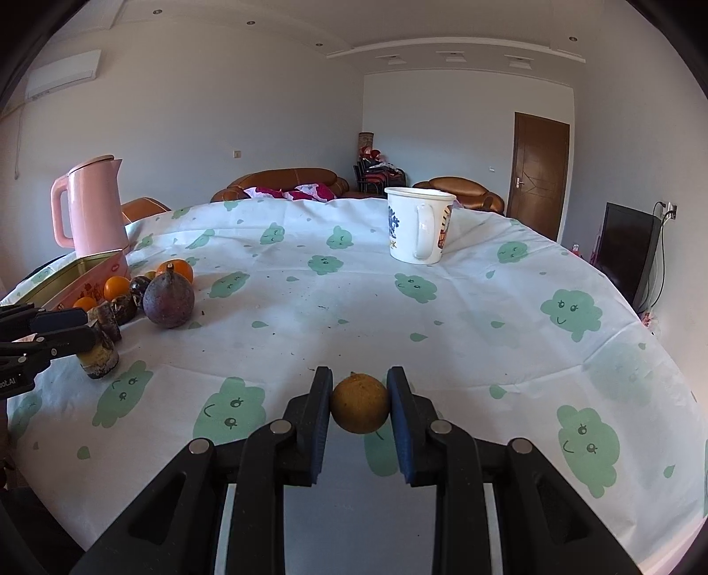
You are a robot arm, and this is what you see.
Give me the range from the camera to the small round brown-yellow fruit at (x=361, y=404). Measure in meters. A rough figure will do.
0.10 m
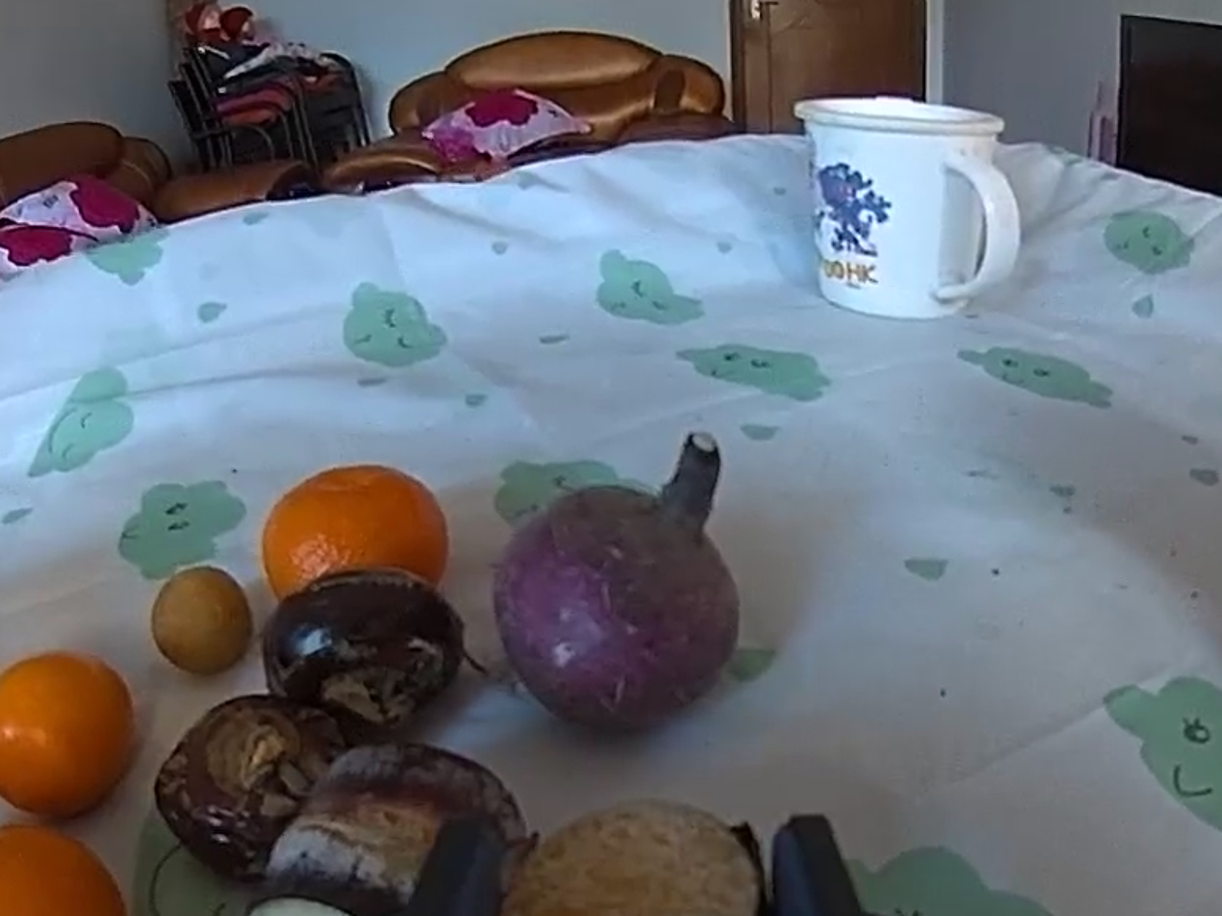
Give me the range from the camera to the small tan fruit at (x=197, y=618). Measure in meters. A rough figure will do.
0.21 m
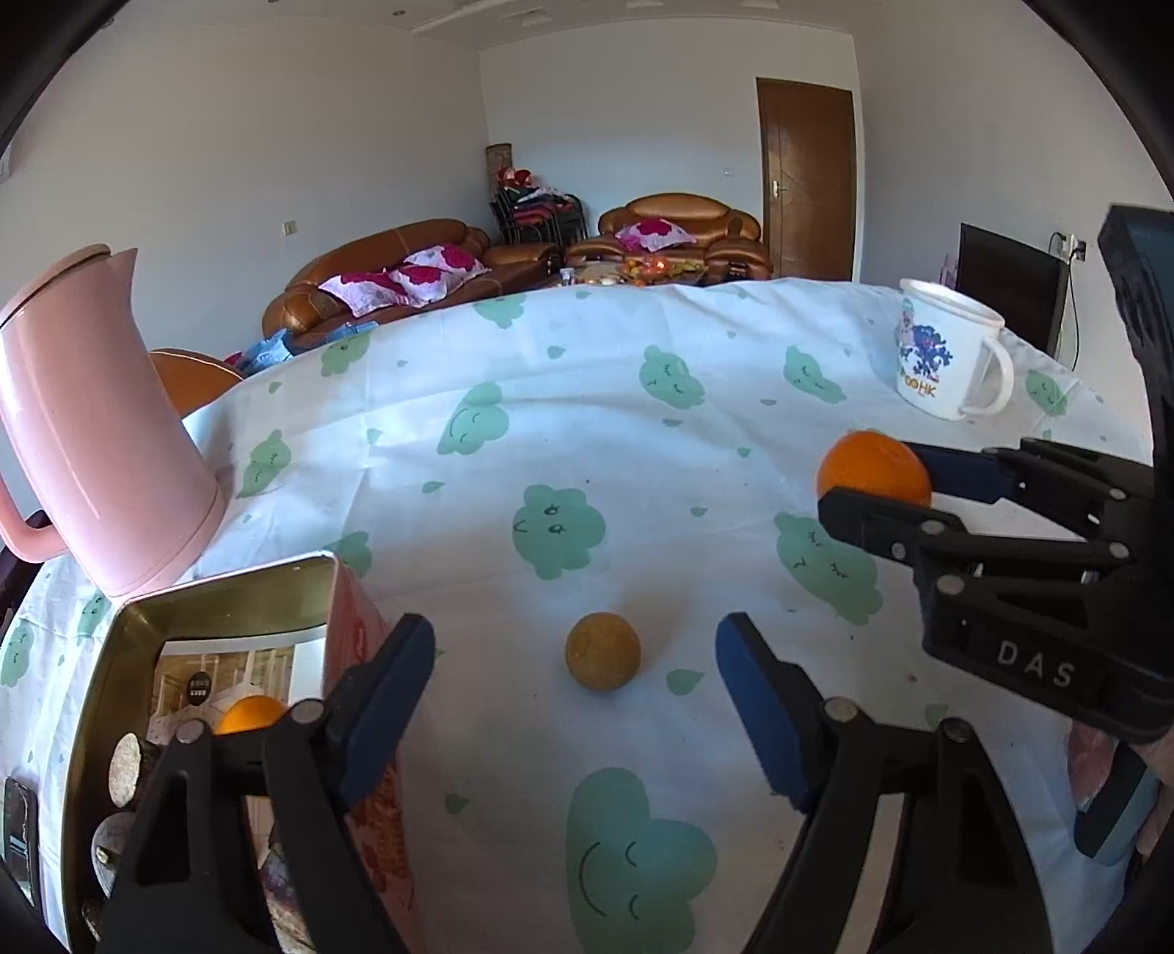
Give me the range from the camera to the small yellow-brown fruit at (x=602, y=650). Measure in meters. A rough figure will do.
0.14 m
